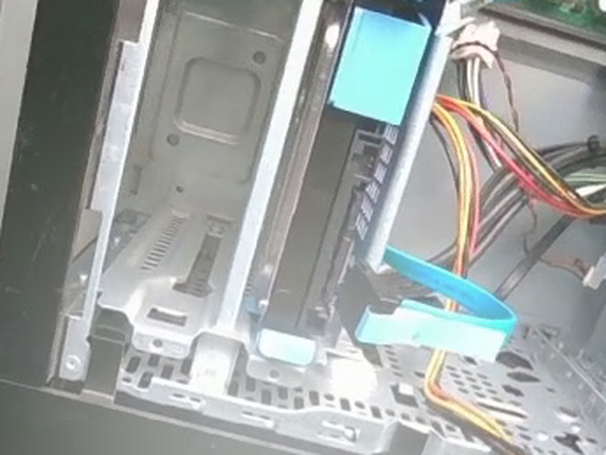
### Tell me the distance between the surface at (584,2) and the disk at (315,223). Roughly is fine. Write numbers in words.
One hundred ninety-seven millimetres

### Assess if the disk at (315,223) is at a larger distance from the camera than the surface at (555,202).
No

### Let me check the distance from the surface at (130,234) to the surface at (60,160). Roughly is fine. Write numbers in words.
One hundred thirty-nine millimetres

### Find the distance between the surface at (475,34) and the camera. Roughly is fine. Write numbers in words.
Three hundred twenty-three millimetres

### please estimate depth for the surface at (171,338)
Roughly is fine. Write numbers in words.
Two hundred three millimetres

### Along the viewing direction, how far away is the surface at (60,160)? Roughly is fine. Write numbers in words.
One hundred seventy-four millimetres

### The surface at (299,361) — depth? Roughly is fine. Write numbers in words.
Two hundred millimetres

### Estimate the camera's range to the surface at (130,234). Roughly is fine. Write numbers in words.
Three hundred ten millimetres

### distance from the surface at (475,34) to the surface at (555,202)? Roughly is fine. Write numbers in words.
Ninety-four millimetres

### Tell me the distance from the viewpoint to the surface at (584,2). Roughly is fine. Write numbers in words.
Three hundred twenty-two millimetres

